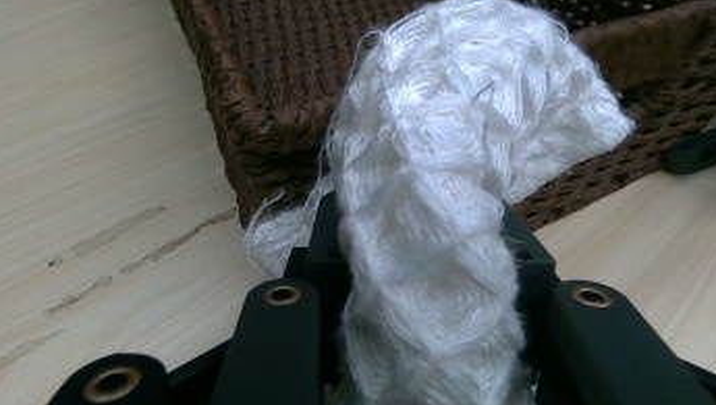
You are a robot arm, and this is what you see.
Between the brown woven basket at (231,77) and the spot at (436,241), the lens is nearest to the spot at (436,241).
In camera coordinates, the spot at (416,339) has a depth of 7 cm.
The camera sees the white knitted cloth at (449,131) at a depth of 7 cm.
Of the spot at (611,250) and the spot at (586,295), the more distant from the viewpoint is the spot at (611,250).
The estimated depth of the spot at (368,381) from the camera is 7 cm.
The spot at (424,123) is at a depth of 8 cm.
The depth of the spot at (181,275) is 21 cm.
